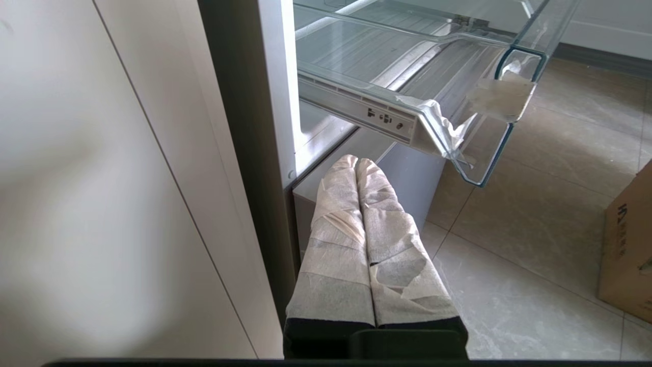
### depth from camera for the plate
not in view

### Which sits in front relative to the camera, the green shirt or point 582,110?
no green shirt visible

### Check whether the camera can see a cardboard box.
yes

